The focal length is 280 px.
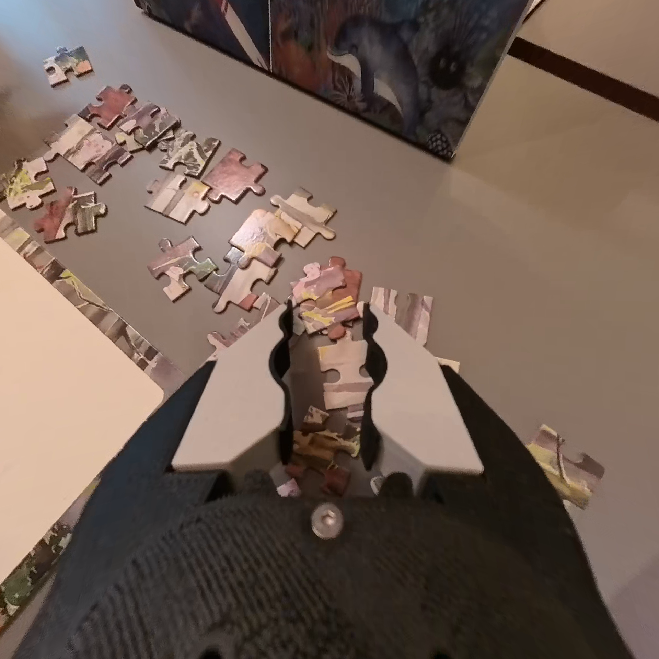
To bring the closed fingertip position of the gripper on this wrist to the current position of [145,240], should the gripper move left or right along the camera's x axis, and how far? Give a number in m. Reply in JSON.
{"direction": "left", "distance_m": 0.121}

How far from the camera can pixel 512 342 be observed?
0.153m

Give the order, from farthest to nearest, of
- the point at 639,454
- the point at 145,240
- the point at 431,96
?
the point at 145,240, the point at 431,96, the point at 639,454

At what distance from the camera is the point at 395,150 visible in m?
0.191

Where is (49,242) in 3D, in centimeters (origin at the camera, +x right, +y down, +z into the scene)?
(-18.8, -5.9, 18.5)

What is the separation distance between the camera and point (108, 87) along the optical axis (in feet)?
0.729

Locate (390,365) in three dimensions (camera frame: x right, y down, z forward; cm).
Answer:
(2.0, 1.2, 9.2)

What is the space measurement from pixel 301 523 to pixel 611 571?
16.6 cm

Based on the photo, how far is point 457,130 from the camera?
0.166 metres

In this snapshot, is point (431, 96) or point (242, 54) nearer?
point (431, 96)

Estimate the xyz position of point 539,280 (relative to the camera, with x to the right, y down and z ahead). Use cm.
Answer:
(12.2, -2.8, 16.1)

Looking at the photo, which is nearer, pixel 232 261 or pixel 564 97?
pixel 232 261

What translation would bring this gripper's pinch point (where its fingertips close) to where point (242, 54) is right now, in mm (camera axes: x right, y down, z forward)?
(-67, -196, 59)

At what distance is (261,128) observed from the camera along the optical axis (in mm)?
203

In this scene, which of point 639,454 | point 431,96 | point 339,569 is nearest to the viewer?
point 339,569

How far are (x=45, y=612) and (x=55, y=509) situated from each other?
146 mm

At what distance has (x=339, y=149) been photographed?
0.194 m

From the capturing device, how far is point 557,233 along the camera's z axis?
0.169m

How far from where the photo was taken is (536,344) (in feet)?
0.498

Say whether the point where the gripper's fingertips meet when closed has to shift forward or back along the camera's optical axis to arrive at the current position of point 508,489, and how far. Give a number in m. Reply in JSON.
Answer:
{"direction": "back", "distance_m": 0.094}

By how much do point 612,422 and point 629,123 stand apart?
0.202m

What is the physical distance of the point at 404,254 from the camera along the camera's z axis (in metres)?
0.171

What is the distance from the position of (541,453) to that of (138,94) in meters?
0.365

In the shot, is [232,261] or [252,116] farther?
[252,116]

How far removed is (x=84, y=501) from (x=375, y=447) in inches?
6.45

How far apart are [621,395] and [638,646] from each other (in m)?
0.105

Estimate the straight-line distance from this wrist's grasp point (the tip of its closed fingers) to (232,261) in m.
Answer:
0.071
